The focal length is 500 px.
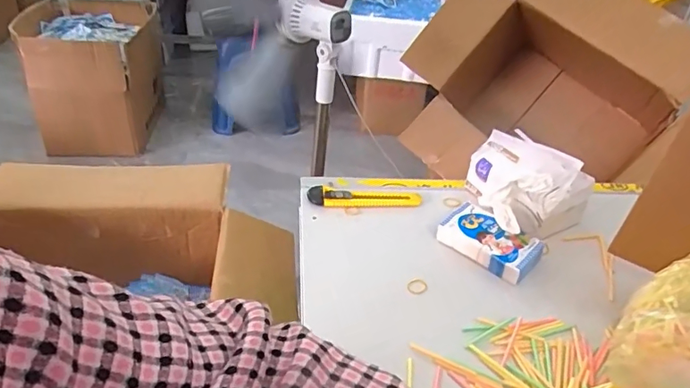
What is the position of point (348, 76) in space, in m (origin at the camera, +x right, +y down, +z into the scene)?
(0.012, -0.456, 1.937)

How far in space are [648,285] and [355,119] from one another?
1.746 metres

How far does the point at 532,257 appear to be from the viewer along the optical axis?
0.560 m

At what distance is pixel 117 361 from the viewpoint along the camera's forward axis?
23.6 centimetres

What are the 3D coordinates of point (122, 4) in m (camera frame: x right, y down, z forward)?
(-0.829, -0.702, 1.855)

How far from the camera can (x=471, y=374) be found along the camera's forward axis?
446 millimetres

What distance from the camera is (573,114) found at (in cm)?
118.1

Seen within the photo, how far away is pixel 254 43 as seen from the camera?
1.780m

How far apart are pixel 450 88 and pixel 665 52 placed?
0.408 meters

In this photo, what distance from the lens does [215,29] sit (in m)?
1.780

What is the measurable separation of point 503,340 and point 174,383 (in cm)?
32.9

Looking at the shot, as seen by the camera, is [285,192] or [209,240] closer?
[209,240]

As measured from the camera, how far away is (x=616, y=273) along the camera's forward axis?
587 millimetres

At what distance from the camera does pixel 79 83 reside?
1.591 meters

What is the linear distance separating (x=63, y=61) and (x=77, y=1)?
0.390m

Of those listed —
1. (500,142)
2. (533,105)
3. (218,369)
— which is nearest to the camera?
(218,369)

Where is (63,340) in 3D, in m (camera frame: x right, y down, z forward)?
(-0.119, 0.062, 0.210)

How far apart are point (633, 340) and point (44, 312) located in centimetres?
43.6

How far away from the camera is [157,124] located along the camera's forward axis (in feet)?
6.291

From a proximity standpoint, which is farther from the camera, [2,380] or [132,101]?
[132,101]

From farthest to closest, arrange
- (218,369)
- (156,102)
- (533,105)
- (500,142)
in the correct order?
(156,102), (533,105), (500,142), (218,369)

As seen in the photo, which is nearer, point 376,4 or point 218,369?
point 218,369

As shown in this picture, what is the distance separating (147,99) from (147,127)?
10.5cm
